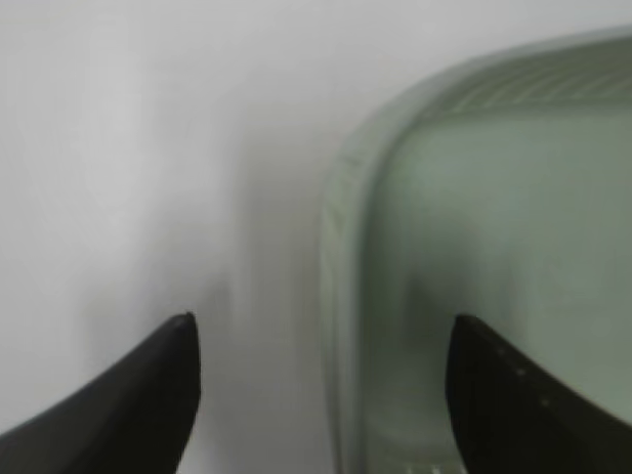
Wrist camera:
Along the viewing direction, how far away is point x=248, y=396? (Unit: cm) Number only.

13.4

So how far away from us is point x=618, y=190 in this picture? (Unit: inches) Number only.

5.3

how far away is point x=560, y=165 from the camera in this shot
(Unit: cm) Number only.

13.5

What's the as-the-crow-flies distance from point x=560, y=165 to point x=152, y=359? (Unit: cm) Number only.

11.2

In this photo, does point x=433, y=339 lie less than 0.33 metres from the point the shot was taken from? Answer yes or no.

Yes.

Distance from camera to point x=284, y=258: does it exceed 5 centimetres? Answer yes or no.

Yes.

